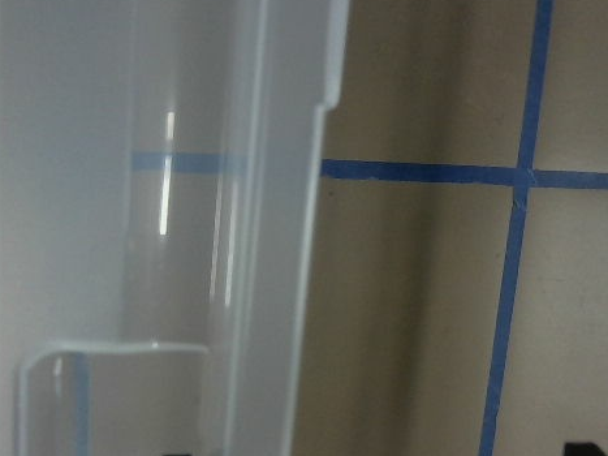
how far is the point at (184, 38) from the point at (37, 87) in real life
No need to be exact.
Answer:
The vector from the point at (37, 87) to the point at (184, 38) has a length of 7 cm.
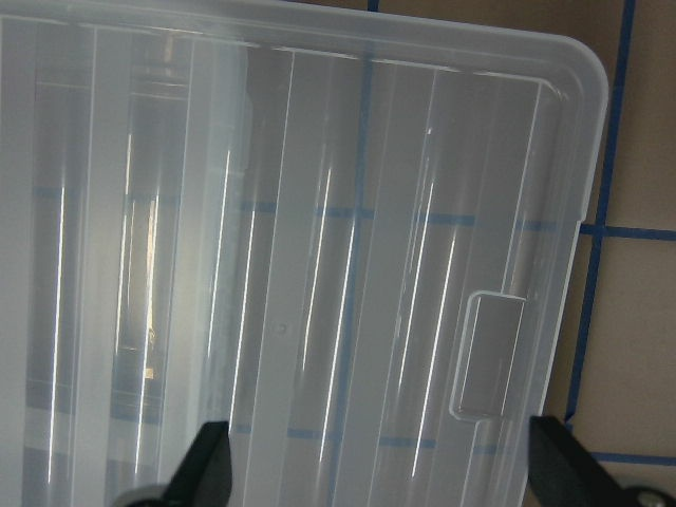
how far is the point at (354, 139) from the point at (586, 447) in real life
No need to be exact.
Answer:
The vector from the point at (586, 447) to the point at (354, 139) has a length of 40 cm.
